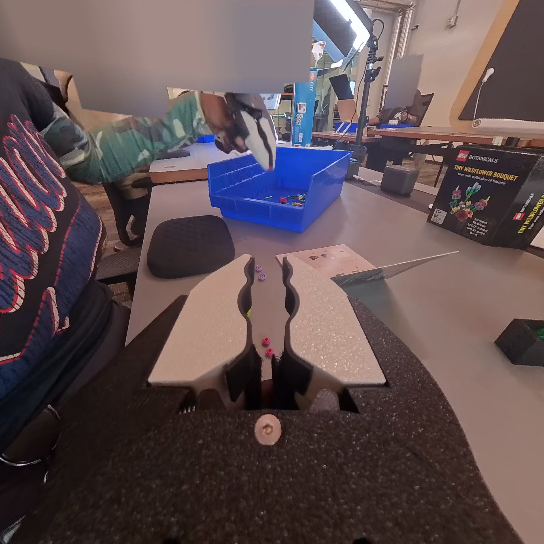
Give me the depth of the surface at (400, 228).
43.0 cm
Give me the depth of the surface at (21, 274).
17.1 cm
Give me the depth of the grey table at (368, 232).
41.8 cm
